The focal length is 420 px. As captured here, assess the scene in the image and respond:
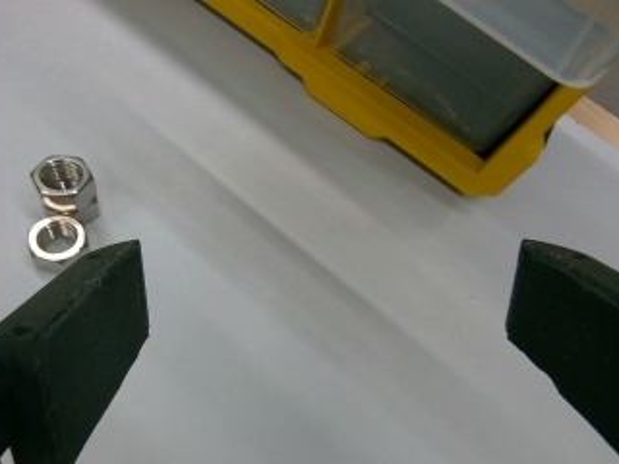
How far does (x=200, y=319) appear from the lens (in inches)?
6.77

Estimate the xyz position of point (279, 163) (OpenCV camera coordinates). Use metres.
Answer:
(-0.017, -0.037, 0.229)

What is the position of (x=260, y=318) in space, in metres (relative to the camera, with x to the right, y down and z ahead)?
(-0.021, 0.037, 0.180)

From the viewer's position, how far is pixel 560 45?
112 millimetres

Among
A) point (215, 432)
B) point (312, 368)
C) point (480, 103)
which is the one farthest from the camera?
point (480, 103)

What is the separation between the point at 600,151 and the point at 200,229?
316mm

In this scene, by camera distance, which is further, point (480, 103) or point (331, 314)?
point (480, 103)

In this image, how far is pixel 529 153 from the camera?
21.4cm

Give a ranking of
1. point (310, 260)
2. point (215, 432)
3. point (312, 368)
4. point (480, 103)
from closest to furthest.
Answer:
point (215, 432)
point (312, 368)
point (310, 260)
point (480, 103)

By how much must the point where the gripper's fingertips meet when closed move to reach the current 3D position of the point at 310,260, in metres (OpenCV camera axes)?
(-0.004, 0.007, 0.090)

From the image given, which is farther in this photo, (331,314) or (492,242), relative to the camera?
(492,242)

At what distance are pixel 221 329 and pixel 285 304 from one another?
0.100 ft

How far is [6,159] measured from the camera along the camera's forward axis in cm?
18.2

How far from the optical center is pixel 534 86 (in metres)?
0.206

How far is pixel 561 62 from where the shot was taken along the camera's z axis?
11.4cm

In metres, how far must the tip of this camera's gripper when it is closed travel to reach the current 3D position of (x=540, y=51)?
0.080

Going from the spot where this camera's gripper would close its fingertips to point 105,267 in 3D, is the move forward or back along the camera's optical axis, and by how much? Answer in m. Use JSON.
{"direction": "back", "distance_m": 0.034}

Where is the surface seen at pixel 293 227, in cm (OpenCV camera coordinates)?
(-0.9, -0.2, 21.0)

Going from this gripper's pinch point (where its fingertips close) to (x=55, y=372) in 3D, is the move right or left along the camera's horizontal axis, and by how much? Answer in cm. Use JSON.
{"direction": "left", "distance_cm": 4.2}

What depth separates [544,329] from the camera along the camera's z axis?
8.6cm

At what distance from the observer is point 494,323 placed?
21.6cm

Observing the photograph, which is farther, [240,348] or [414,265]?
[414,265]

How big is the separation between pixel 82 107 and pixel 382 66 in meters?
0.165

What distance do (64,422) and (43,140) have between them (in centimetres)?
17.3

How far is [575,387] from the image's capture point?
0.262 feet

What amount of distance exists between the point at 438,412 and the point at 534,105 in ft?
0.505

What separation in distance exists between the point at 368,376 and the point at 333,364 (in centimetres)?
1.6
